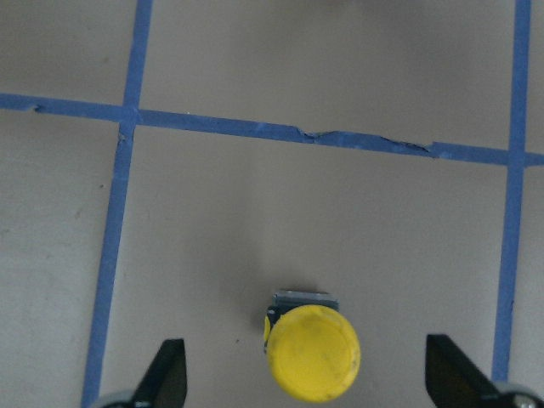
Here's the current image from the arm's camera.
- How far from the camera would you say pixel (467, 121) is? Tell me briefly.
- About 24.2 centimetres.
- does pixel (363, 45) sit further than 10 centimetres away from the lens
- Yes.
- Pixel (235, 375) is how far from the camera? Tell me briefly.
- Maybe 23.5 centimetres.
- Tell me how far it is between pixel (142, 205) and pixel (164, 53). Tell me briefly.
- Roughly 9.6 centimetres.
